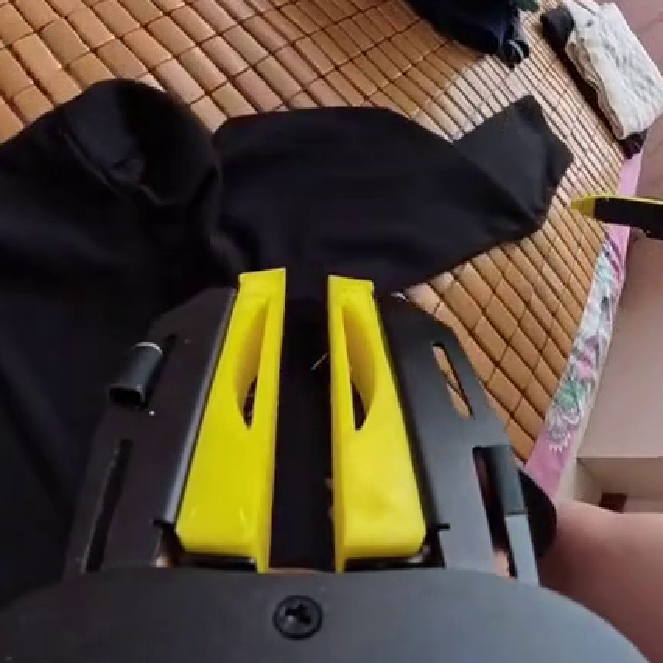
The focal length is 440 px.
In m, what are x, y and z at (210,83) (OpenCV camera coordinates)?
(-0.103, -0.210, 0.326)

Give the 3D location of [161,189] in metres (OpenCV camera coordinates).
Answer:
(-0.122, -0.099, 0.286)

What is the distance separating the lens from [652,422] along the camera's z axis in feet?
4.24

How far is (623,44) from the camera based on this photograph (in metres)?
0.69

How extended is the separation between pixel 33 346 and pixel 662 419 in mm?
1707

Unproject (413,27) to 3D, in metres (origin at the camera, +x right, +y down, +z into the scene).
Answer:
(0.110, -0.385, 0.469)

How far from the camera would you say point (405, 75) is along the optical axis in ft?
1.46

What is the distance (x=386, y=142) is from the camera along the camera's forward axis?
0.40m

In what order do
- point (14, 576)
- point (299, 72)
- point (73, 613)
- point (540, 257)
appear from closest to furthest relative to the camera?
point (73, 613) → point (14, 576) → point (299, 72) → point (540, 257)

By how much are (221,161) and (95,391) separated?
0.19 meters

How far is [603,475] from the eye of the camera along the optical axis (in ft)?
4.71

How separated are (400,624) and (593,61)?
0.93m

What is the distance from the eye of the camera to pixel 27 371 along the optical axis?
23.6cm

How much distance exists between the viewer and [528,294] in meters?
0.47

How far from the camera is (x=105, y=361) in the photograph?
261 millimetres

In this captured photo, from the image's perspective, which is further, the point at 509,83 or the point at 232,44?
the point at 509,83

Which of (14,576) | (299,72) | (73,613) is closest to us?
(73,613)

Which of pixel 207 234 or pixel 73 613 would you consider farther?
pixel 207 234

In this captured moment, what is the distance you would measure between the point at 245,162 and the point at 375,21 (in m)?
0.29

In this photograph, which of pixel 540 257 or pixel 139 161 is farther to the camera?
pixel 540 257

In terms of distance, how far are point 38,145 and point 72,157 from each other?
0.03 metres

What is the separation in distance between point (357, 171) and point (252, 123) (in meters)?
0.10

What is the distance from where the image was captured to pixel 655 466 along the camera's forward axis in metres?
1.22
